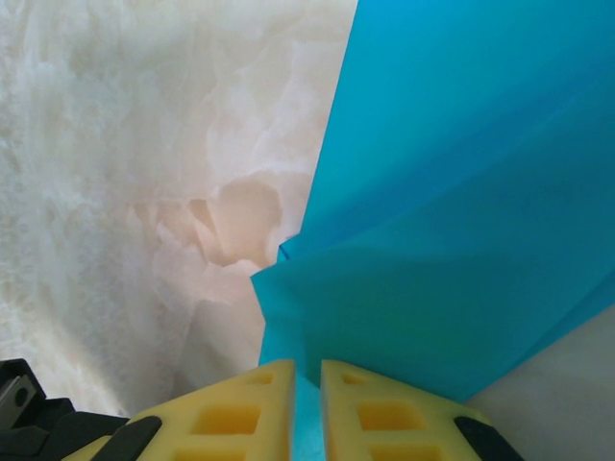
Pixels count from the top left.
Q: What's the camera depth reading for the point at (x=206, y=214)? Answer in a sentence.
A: The depth at the point at (x=206, y=214) is 119 mm.
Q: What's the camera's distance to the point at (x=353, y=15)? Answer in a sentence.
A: From the look of it, the point at (x=353, y=15) is 80 mm from the camera.
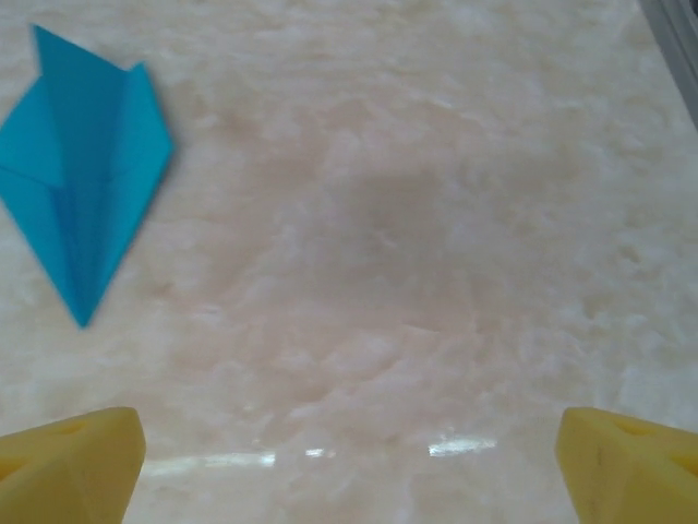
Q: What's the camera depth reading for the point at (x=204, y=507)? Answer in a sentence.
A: The depth at the point at (x=204, y=507) is 225 mm.
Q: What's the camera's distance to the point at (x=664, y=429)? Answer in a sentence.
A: From the look of it, the point at (x=664, y=429) is 78 mm from the camera.
